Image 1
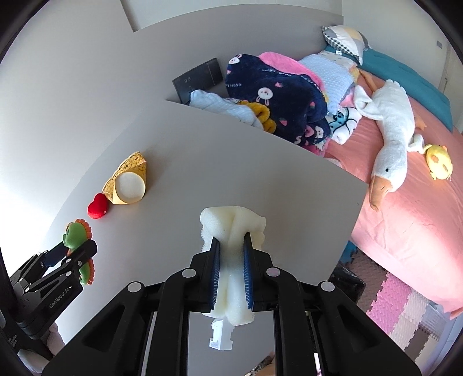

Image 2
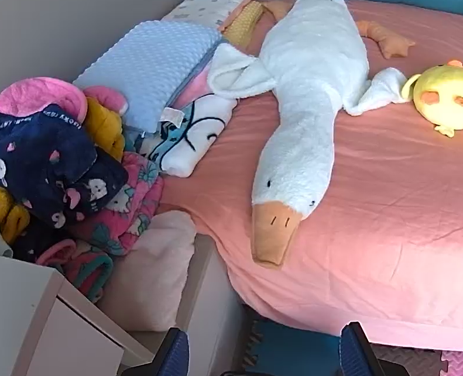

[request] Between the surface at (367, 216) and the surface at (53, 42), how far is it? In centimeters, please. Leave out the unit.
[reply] 87.5
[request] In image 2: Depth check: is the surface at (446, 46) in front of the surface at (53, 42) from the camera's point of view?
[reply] nope
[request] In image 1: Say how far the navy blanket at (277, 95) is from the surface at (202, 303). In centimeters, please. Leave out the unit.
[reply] 44.2
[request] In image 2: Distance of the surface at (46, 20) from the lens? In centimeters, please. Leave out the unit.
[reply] 78.5
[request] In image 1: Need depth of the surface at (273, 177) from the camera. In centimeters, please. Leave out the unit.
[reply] 23.1
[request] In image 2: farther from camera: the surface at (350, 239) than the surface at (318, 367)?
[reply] nope
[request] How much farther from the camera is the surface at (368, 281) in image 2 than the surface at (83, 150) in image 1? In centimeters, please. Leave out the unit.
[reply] 33.9
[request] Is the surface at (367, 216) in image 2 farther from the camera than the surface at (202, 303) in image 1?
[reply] yep
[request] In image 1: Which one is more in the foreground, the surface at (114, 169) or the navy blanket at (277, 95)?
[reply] surface at (114, 169)
